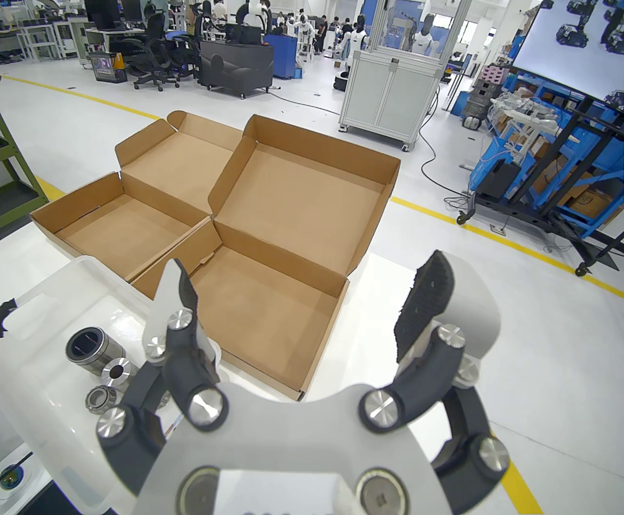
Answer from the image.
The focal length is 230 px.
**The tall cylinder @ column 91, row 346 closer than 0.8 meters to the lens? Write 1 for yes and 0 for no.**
1

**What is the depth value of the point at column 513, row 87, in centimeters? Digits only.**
342.6

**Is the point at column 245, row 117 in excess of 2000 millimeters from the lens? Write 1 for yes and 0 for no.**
1

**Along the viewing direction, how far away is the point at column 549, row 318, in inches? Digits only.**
48.1

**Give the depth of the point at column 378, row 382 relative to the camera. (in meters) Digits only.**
0.382

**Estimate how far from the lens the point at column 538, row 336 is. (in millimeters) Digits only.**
1134

